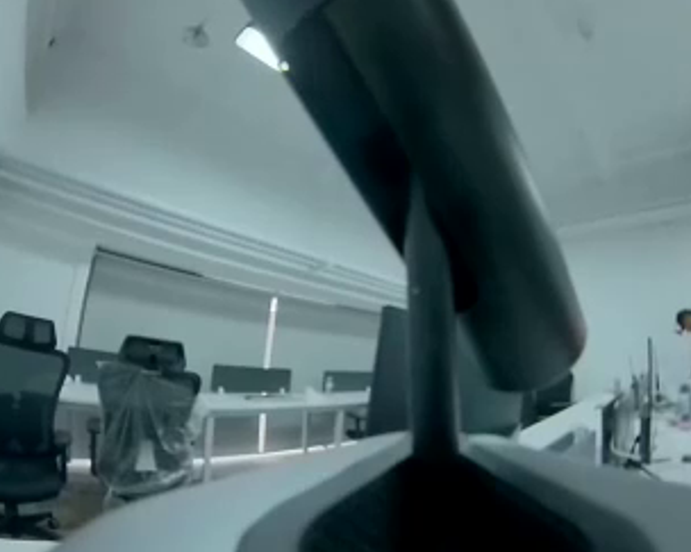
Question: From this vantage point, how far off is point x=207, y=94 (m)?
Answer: 3.08

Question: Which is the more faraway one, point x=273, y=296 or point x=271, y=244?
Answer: point x=273, y=296

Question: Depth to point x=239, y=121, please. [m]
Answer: 3.44

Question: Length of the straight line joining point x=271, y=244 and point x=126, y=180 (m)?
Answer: 1.38

